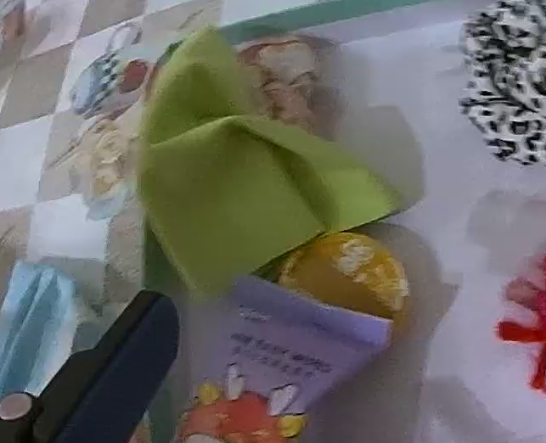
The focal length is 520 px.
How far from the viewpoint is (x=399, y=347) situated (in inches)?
7.68

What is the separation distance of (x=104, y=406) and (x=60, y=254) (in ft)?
0.68

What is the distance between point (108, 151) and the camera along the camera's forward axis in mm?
292

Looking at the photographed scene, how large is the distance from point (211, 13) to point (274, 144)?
15.6cm

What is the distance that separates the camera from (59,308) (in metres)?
0.23

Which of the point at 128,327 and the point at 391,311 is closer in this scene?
the point at 128,327

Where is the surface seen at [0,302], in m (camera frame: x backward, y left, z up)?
(-0.275, 0.161, -0.051)

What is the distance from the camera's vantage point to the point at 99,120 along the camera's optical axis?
0.31 meters

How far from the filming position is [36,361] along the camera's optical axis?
231 millimetres

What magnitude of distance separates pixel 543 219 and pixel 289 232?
10.4 cm

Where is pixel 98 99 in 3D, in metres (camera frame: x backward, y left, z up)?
(-0.315, 0.114, 0.073)

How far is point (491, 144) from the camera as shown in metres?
0.20

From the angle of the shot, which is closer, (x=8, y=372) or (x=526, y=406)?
(x=526, y=406)

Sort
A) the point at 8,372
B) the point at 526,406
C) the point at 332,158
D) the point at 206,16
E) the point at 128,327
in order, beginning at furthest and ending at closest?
1. the point at 206,16
2. the point at 8,372
3. the point at 332,158
4. the point at 526,406
5. the point at 128,327

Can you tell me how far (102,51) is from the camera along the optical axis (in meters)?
0.34

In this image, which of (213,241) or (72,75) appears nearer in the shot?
(213,241)

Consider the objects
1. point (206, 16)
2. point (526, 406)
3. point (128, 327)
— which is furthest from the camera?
point (206, 16)

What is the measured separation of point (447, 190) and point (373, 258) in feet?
0.16

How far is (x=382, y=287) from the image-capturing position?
0.623 feet

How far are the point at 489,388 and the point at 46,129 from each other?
29.7 centimetres

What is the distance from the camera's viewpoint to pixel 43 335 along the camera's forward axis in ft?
0.77

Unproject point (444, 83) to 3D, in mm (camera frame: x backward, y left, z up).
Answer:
(-235, -82, 66)

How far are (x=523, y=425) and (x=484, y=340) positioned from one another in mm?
37
